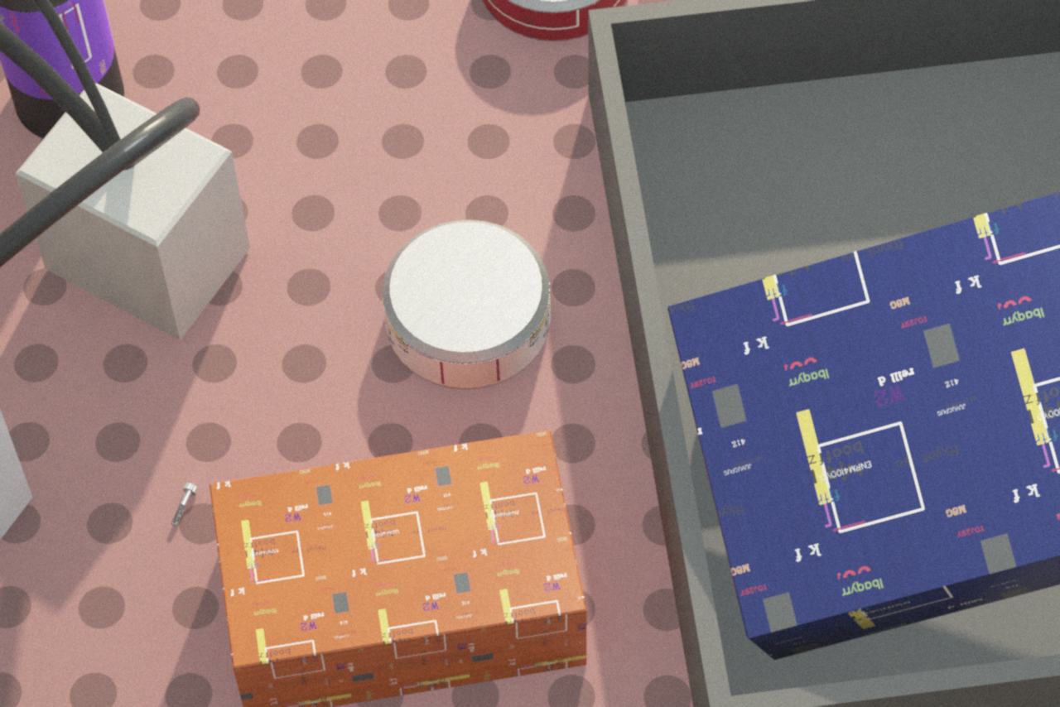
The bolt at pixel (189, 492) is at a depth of 1.41m.
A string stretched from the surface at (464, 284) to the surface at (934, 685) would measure 0.32m.
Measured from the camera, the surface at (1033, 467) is 1.27m away.
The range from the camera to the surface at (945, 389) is 1.29m.
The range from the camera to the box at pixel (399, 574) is 1.32m.
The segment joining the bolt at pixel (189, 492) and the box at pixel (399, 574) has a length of 0.14m.
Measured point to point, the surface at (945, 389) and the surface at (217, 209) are 0.38m apart.
